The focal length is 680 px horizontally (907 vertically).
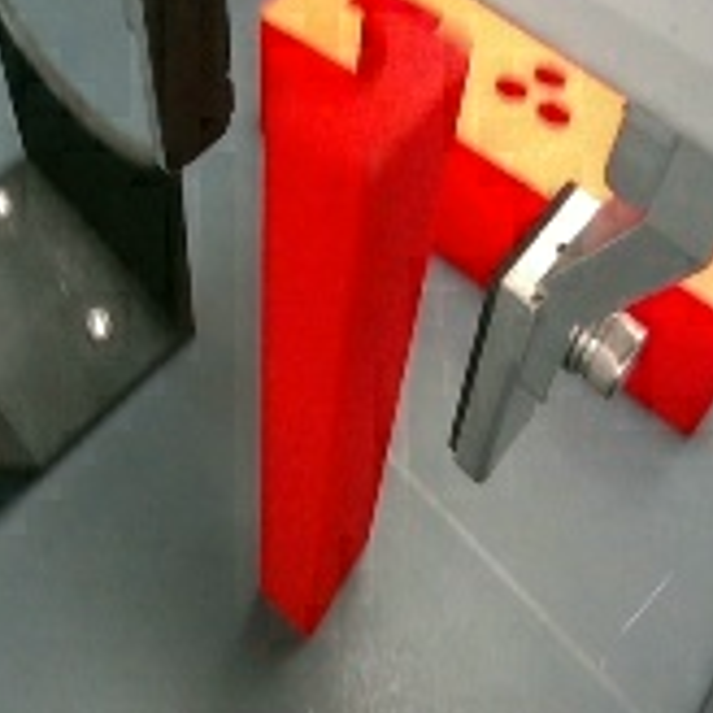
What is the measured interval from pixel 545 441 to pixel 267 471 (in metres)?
0.139

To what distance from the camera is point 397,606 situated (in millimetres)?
237

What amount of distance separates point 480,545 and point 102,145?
7.13 inches

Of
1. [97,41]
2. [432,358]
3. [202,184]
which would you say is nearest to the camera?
[432,358]

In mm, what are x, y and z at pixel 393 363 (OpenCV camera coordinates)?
(9, 1, 175)

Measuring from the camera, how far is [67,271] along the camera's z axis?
28.4cm

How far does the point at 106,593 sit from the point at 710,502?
0.751 ft

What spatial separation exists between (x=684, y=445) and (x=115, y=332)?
234 millimetres

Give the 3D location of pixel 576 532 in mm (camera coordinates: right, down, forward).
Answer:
(82, 50, 260)

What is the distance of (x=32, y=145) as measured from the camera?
30.4 centimetres

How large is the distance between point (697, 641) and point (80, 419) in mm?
232

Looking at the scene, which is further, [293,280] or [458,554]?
[458,554]

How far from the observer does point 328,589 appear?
21.8 cm

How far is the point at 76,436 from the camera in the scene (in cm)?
25.0

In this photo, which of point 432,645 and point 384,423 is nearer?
point 384,423

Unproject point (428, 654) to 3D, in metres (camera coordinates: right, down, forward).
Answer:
(0.024, 0.076, 0.230)

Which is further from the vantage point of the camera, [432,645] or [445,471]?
[445,471]

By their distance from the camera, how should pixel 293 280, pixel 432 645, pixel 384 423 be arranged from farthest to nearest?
pixel 432 645 → pixel 384 423 → pixel 293 280

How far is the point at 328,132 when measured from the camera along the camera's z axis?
116 millimetres

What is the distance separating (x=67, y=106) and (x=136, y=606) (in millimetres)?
149

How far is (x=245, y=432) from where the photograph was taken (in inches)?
10.41

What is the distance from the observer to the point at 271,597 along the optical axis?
22.8 cm

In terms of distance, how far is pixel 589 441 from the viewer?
0.922ft
